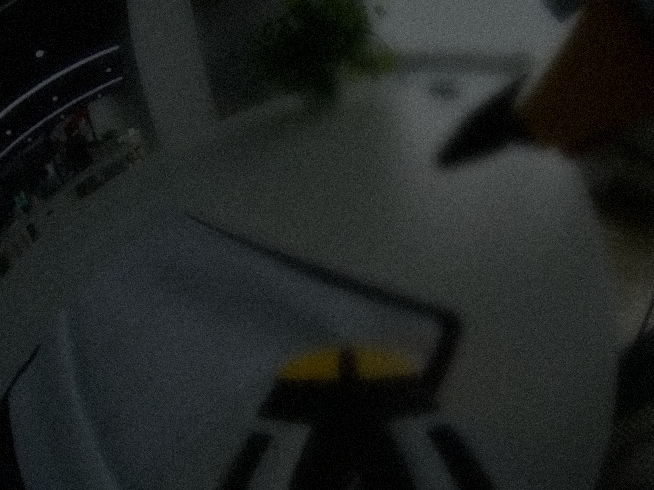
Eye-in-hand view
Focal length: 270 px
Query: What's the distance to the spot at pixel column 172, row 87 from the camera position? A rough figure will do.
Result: 2003 mm
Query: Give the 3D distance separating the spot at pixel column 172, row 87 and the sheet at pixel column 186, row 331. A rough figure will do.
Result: 2830 mm
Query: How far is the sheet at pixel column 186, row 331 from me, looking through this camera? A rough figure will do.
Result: 147 mm
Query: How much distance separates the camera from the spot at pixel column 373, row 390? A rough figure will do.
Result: 75 mm
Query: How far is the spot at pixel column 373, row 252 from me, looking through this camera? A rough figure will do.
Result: 187 mm
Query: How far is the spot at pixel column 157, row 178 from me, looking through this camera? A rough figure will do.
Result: 491 mm
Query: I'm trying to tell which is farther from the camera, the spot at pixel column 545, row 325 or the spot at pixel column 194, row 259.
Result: The spot at pixel column 194, row 259
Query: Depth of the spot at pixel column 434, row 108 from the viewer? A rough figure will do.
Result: 504 mm
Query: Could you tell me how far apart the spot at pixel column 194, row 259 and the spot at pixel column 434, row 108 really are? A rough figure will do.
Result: 550 mm
